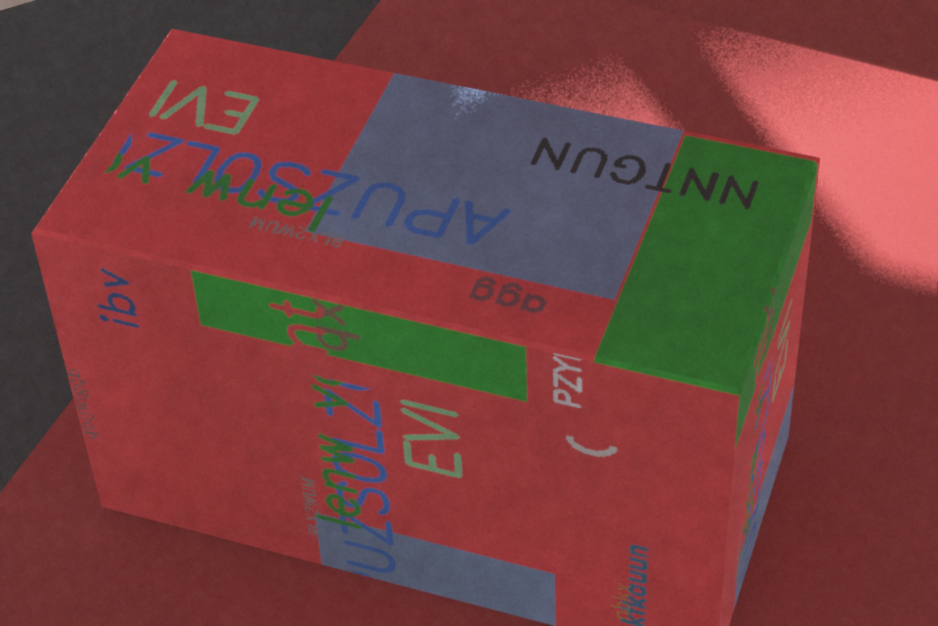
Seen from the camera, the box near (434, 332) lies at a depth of 355 mm.
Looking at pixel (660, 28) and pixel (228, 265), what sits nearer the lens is pixel (228, 265).
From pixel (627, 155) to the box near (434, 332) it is 53 mm.
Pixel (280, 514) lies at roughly 409 mm from the camera.
